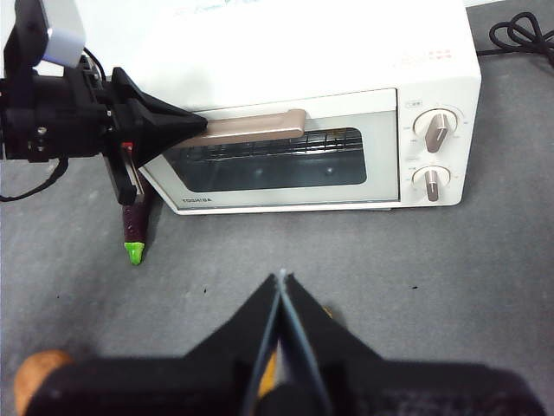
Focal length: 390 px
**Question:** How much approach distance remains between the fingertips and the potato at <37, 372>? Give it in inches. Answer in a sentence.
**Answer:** The fingertips would draw even with the potato at <37, 372> after a forward move of 8.0in.

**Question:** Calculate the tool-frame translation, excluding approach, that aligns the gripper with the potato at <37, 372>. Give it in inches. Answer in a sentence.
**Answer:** Aligning the claw with the potato at <37, 372> in the gripper's frame takes 10.1in to the left and 9.4in down.

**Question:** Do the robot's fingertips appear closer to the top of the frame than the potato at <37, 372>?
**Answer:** Yes.

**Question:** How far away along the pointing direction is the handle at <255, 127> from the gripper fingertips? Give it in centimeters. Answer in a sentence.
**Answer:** In the pointing direction, the distance still to close between the jaws and the handle at <255, 127> is 23.9cm.

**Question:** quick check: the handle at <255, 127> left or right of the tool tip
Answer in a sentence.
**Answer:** Horizontally, the handle at <255, 127> is offset from the gripper to the left.

